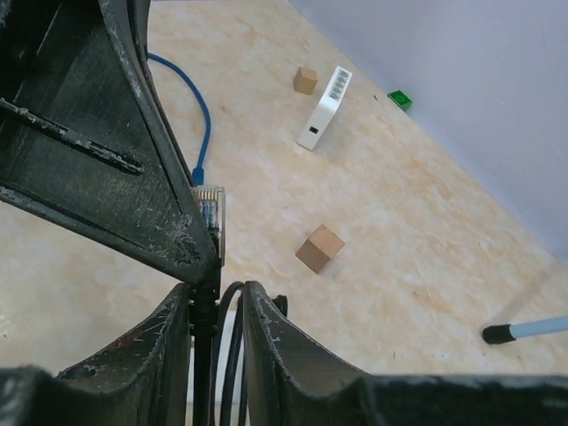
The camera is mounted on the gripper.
What is the remaining forward travel for the fingers to reach the white rectangular plastic switch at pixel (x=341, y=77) in centimeters? Round it. Return JSON.
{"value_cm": 40}
Looking at the gripper, is the white rectangular plastic switch off to its left or its right? Return JSON.
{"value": "right"}
